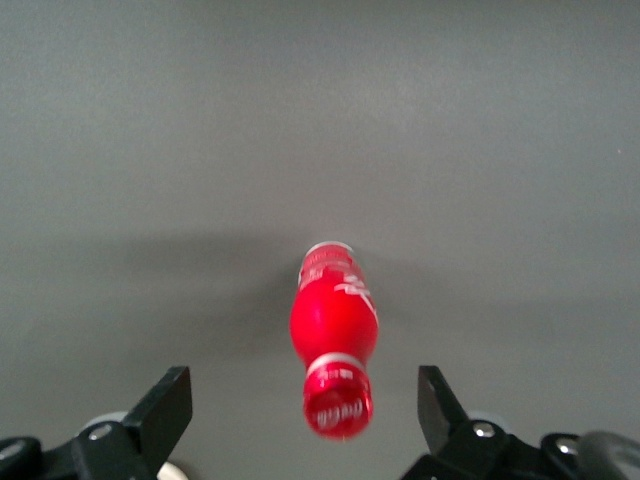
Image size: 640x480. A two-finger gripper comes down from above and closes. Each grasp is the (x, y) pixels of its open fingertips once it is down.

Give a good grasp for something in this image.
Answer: [[279, 354], [386, 343]]

